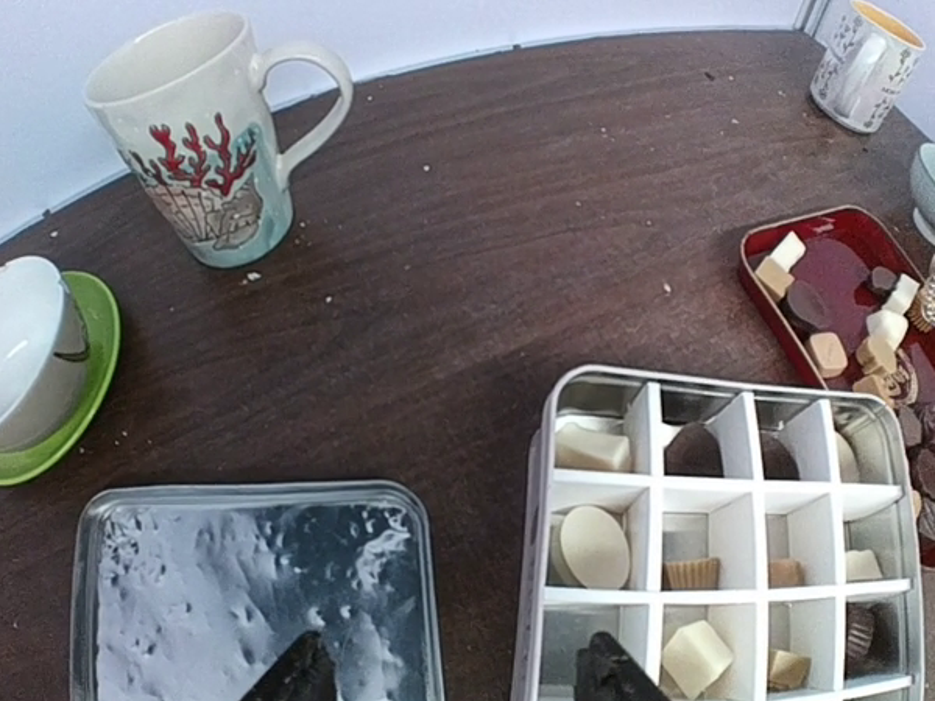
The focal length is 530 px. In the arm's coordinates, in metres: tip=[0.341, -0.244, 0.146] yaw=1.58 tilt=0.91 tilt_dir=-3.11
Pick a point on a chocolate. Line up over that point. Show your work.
Chocolate: at (804, 309)
Spot straight below the gripper: (461, 651)
Error right in the picture ≈ 0.206 m
Error up in the picture ≈ 0.170 m
Picture right, in the arm's axes = (cos(yaw), sin(yaw)) = (cos(1.58), sin(1.58)) = (-0.009, 1.000)
Picture up, in the arm's axes = (-sin(yaw), cos(yaw)) = (-1.000, -0.009)
Move = error right × picture right + error up × picture up = 0.206 × (-0.009, 1.000) + 0.170 × (-1.000, -0.009) = (-0.172, 0.204) m
New position = tip + move = (0.341, -0.244) + (-0.172, 0.204) = (0.169, -0.040) m
Length of the move = √((-0.172)² + 0.204²) = 0.267 m
Lined up to begin with (within 0.02 m)? 0.267 ≥ 0.02, so no
